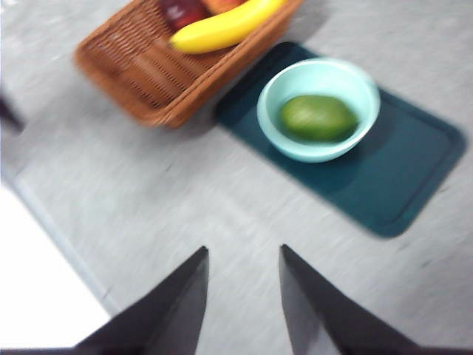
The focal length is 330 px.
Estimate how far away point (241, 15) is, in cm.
43.5
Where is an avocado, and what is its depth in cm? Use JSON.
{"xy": [318, 117], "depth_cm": 35.1}
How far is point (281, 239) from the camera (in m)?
0.358
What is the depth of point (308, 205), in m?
0.368
